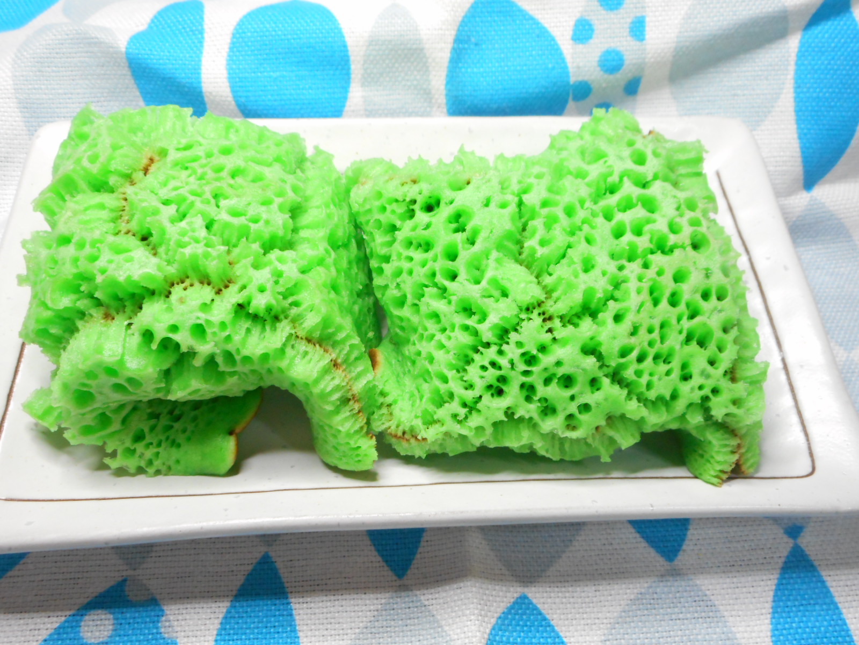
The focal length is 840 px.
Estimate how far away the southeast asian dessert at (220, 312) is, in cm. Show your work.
Opposite edges: (184, 108), (184, 475)
Physical span ≈ 9.4 cm
Apparent span = 475 − 108 = 367 px
Distance = focal length × physical span ÷ apparent span = 840 × 9.4 ÷ 367 = 21.5 cm
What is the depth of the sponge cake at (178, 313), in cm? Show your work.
Opposite edges: (188, 109), (188, 475)
Physical span ≈ 9.4 cm
Apparent span = 475 − 109 = 366 px
Distance = focal length × physical span ÷ apparent span = 840 × 9.4 ÷ 366 = 21.6 cm
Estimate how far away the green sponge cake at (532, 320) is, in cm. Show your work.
Opposite edges: (372, 361), (766, 363)
Physical span ≈ 10.3 cm
Apparent span = √((766 − 372)² + (363 − 361)²) = 394 px
Distance = focal length × physical span ÷ apparent span = 840 × 10.3 ÷ 394 = 22.0 cm
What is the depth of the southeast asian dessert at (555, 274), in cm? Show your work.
Opposite edges: (372, 365), (766, 365)
Physical span ≈ 10.3 cm
Apparent span = 766 − 372 = 394 px
Distance = focal length × physical span ÷ apparent span = 840 × 10.3 ÷ 394 = 22.0 cm
